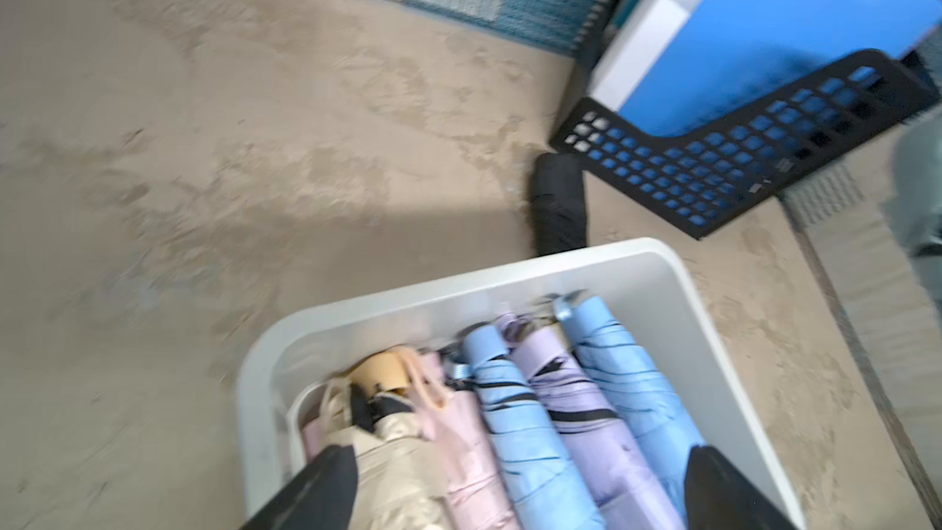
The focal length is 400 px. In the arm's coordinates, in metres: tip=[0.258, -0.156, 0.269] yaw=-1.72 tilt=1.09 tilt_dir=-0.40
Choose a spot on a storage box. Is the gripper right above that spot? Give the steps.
Storage box: at (633, 273)
Going straight down, the gripper lands at: (398, 490)
Gap right in the image: about 0.153 m
Gap up in the image: about 0.140 m
Image right, in the arm's axes = (cos(yaw), sin(yaw)) = (cos(-1.72), sin(-1.72)) = (-0.149, -0.989)
Image up, in the arm's axes = (-sin(yaw), cos(yaw)) = (0.989, -0.149)
Move = gap right * image right + gap up * image up = 0.153 * (-0.149, -0.989) + 0.140 * (0.989, -0.149) = (0.116, -0.172) m
New position = tip + move = (0.258, -0.156) + (0.116, -0.172) = (0.374, -0.328) m
Distance to move = sqrt(0.116^2 + (-0.172)^2) = 0.207 m
Lined up (within 0.02 m)? 0.207 >= 0.02, so no
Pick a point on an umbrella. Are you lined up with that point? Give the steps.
Umbrella: at (561, 519)
Going straight down, the gripper lands at: (398, 490)
Gap right in the image: about 0.094 m
Gap up in the image: about -0.012 m
Image right, in the arm's axes = (cos(yaw), sin(yaw)) = (cos(-1.72), sin(-1.72)) = (-0.149, -0.989)
Image up, in the arm's axes = (-sin(yaw), cos(yaw)) = (0.989, -0.149)
Move = gap right * image right + gap up * image up = 0.094 * (-0.149, -0.989) + (-0.012) * (0.989, -0.149) = (-0.026, -0.091) m
New position = tip + move = (0.258, -0.156) + (-0.026, -0.091) = (0.232, -0.247) m
Distance to move = sqrt((-0.026)^2 + (-0.091)^2) = 0.095 m
Lined up (within 0.02 m)? 0.095 >= 0.02, so no
